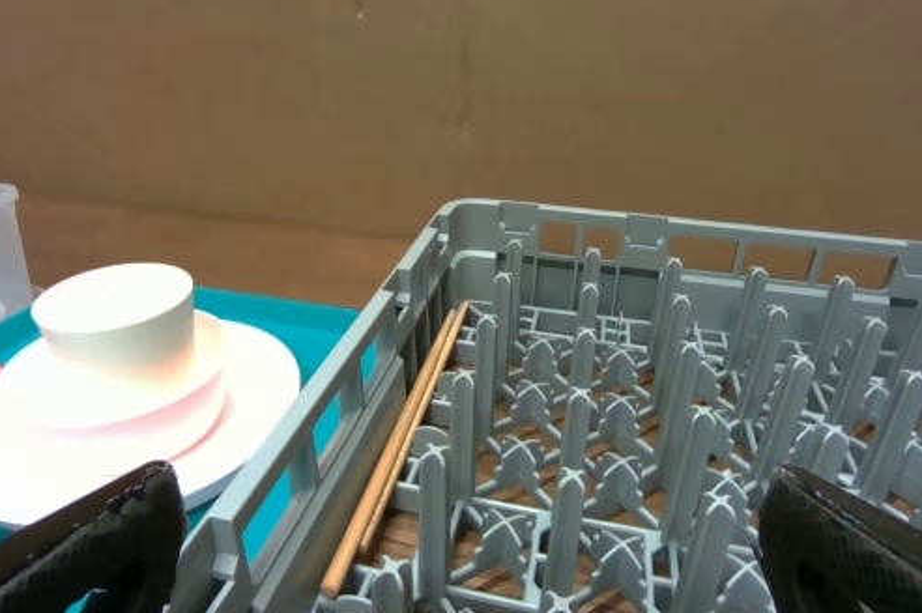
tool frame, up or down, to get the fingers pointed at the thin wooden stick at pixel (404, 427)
down
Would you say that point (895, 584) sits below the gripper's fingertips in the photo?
yes
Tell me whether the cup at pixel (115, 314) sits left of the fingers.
yes
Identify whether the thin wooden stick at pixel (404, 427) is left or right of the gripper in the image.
left
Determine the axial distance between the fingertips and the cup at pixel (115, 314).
20.0 cm
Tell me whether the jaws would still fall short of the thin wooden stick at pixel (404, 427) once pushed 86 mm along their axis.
yes
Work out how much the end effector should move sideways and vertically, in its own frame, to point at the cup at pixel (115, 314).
left by 18.4 cm, down by 7.7 cm
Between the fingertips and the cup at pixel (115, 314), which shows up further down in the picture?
the fingertips
